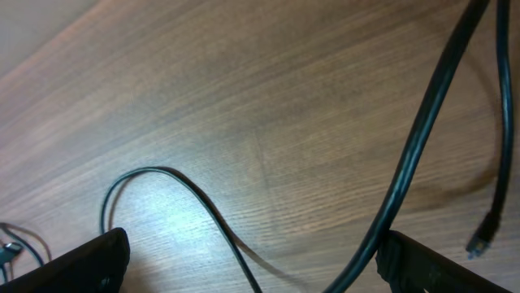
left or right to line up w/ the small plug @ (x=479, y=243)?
right
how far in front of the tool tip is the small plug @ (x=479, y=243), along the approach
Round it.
roughly 6 centimeters
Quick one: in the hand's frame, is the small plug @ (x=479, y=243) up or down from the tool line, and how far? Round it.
down by 6 centimeters
